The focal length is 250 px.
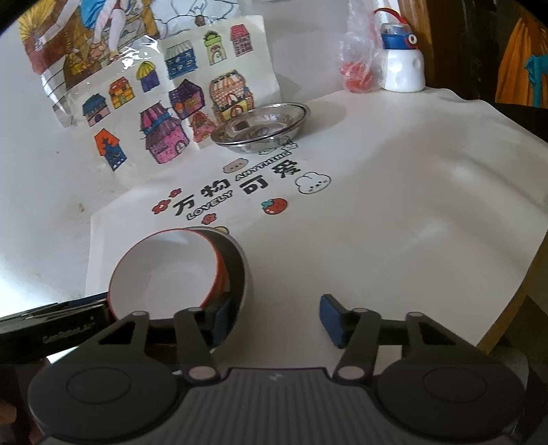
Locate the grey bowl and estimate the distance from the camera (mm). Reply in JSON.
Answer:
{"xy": [245, 270], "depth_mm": 152}

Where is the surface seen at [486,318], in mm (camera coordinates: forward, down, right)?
(134, 61, 157)

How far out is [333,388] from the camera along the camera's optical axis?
0.049 m

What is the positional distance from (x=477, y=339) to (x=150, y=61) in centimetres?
54.2

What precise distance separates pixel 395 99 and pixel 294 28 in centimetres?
24.9

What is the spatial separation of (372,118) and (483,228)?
270mm

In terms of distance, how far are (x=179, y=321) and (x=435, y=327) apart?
92 millimetres

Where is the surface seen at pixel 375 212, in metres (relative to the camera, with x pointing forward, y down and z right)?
(0.234, -0.024, 0.097)

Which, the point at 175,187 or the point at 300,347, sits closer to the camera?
the point at 300,347

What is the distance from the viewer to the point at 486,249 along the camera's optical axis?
0.168m

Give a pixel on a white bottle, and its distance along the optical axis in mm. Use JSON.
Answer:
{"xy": [401, 64], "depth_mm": 376}

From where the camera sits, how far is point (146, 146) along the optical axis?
0.399 metres

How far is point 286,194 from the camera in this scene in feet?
0.939

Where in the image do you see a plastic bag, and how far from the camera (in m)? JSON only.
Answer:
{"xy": [358, 50], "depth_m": 0.385}

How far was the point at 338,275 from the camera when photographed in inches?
7.91

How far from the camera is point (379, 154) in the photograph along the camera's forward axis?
296 millimetres

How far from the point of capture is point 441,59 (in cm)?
40.0

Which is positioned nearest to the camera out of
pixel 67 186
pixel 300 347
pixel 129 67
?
pixel 300 347

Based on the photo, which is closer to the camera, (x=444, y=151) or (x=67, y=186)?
(x=444, y=151)

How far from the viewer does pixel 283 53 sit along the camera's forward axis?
0.408 metres

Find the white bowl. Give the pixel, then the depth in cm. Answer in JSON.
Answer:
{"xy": [164, 273], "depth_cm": 16.6}
